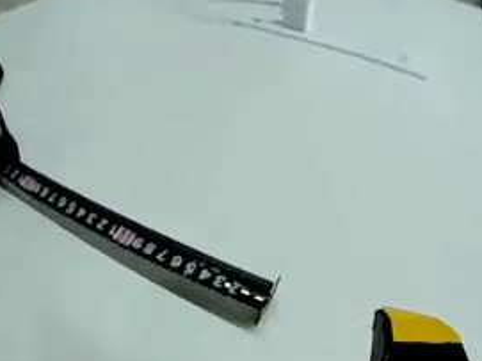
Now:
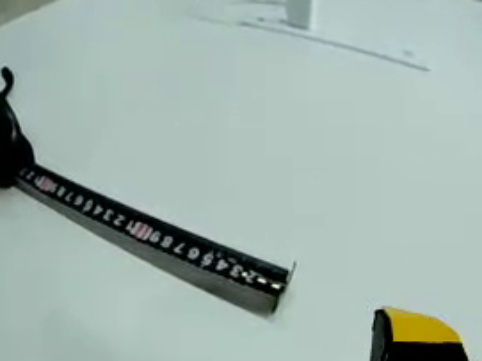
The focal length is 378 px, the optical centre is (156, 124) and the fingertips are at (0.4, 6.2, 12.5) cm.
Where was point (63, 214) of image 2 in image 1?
[45, 215]
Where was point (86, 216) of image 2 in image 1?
[68, 218]
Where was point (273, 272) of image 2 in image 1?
[257, 283]
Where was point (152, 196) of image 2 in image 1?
[137, 202]
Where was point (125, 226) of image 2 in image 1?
[108, 231]
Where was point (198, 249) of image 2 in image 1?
[181, 257]
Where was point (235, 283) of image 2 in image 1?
[218, 294]
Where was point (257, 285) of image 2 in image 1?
[239, 297]
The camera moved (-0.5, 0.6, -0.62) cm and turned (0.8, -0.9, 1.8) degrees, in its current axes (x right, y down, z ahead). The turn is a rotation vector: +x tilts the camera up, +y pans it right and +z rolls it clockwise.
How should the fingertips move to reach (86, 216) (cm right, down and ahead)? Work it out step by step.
Same point in image 1: (68, 218)
Lens distortion: too large to triangulate
Estimated depth ~ 26.4 cm
Right of the camera ~ -5.1 cm
Down from the camera ~ 6.6 cm
Offset = (right, down, depth) - fingertips = (-5.1, 6.6, 26.4) - (0.4, 6.2, 12.5) = (-5.5, 0.4, 13.9) cm
Between the fingers? no
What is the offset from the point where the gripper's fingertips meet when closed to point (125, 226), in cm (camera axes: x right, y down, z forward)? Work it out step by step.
Same point in image 1: (108, 231)
Lens distortion: small
Corrected for the turn = (108, 231) rotated by (-0.8, 0.9, -1.8) degrees = (117, 238)
Disparity in y = 238 - 226 = 12 px
Pixels from centre = 238 - 124 = 114 px
Depth = (focal length * move down - pixels from centre * move ahead) / disparity = (378 * 0.6 - 114 * (-0.62)) / 12 = (226.8 - (-70.68)) / 12 = 297.48 / 12 = 24.8 cm
Right of the camera ~ -2.1 cm
Down from the camera ~ 6.9 cm
Offset = (right, down, depth) - fingertips = (-2.1, 6.9, 24.8) - (0.4, 6.2, 12.5) = (-2.5, 0.7, 12.3) cm
Between the fingers? no
